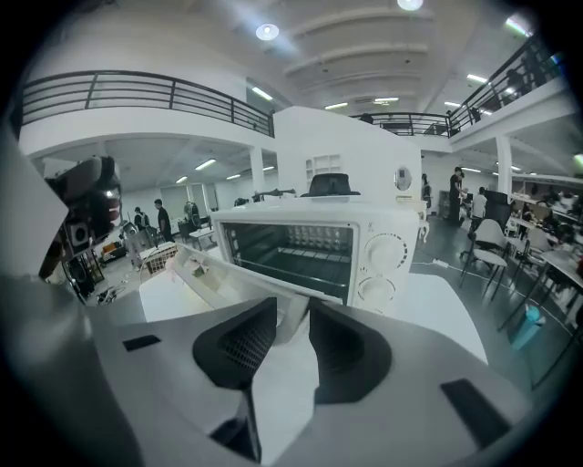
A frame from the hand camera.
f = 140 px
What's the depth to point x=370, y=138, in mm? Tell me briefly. The depth of point x=370, y=138 is 2663 mm.
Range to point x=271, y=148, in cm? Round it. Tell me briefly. From where the picture was taken, point x=271, y=148 is about 367 cm away.
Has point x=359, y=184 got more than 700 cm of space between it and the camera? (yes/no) No
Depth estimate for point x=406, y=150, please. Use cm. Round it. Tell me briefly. Looking through the camera, point x=406, y=150 is about 242 cm away.
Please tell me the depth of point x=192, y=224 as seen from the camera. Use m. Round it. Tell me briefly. The distance from the camera to point x=192, y=224 is 3.91 m.
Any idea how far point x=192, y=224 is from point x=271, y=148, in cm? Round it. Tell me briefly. In the real scene, point x=192, y=224 and point x=271, y=148 are separated by 348 cm, point to point.
